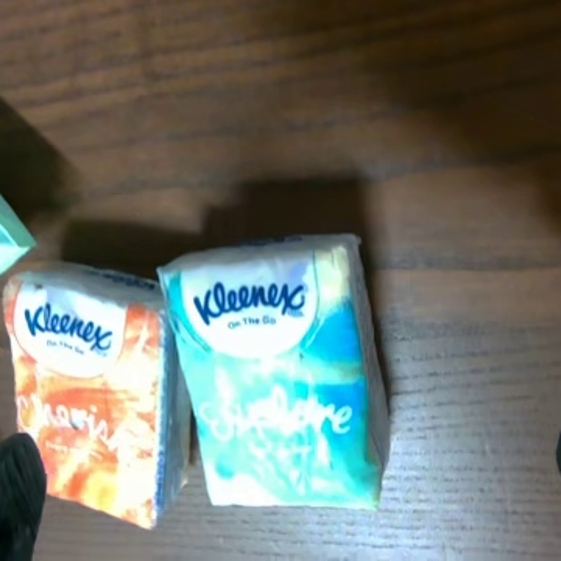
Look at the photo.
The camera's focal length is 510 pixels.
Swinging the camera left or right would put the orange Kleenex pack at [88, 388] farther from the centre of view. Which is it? right
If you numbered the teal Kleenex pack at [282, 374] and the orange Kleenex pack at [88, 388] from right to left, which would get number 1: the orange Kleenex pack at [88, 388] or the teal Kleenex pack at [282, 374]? the teal Kleenex pack
